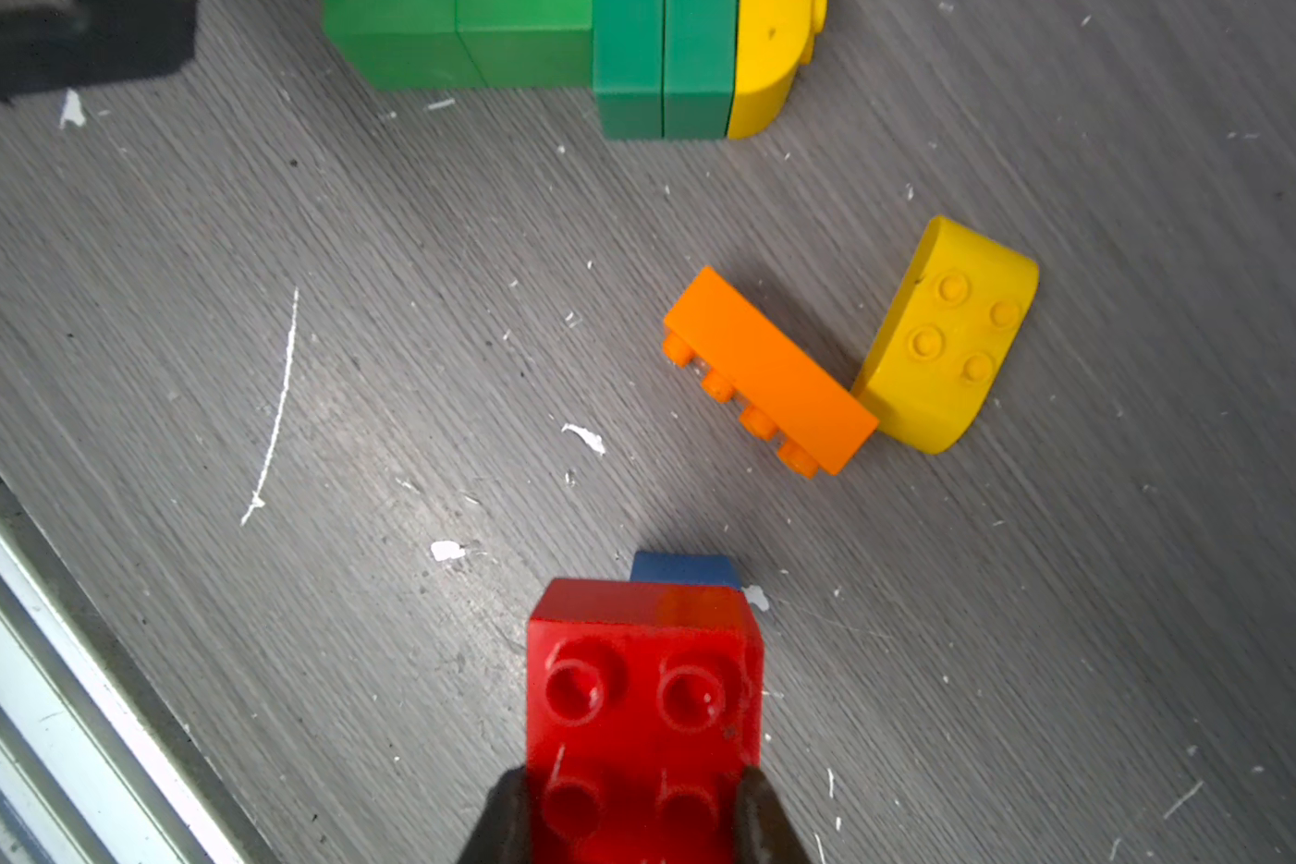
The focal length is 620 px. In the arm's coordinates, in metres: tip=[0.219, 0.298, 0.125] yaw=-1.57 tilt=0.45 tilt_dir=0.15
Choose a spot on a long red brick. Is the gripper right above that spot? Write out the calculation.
Long red brick: at (643, 701)
Spot straight below the gripper: (643, 798)
Gap right in the image ≈ 0.001 m
Gap up in the image ≈ 0.019 m
Image right, in the arm's axes = (cos(yaw), sin(yaw)) = (cos(-1.57), sin(-1.57)) = (0.001, -1.000)
Image up, in the arm's axes = (-sin(yaw), cos(yaw)) = (1.000, 0.001)
Move = gap right × image right + gap up × image up = 0.001 × (0.001, -1.000) + 0.019 × (1.000, 0.001) = (0.019, -0.001) m
New position = tip + move = (0.219, 0.298) + (0.019, -0.001) = (0.238, 0.297) m
Length of the move = √(0.019² + (-0.001)²) = 0.019 m
Lined up (within 0.02 m)? 0.019 < 0.02, so yes
